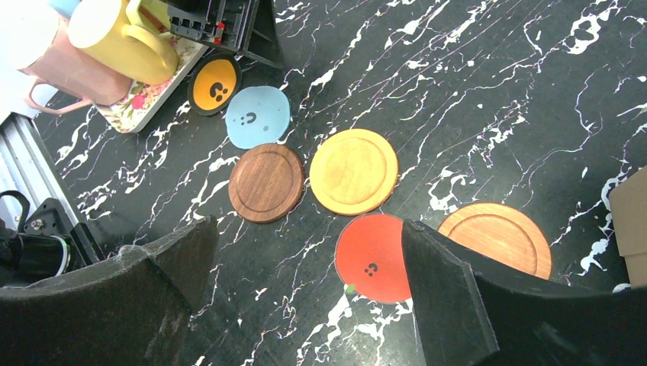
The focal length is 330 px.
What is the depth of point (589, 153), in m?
0.27
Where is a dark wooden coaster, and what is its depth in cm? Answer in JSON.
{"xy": [265, 179], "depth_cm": 36.0}
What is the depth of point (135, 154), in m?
0.45
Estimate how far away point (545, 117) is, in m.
0.29
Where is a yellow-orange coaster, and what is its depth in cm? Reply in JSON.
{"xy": [353, 169], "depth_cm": 33.0}
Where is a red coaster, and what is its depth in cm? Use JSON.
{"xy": [369, 259], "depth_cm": 30.6}
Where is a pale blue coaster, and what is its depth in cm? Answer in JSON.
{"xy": [257, 118], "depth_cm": 39.3}
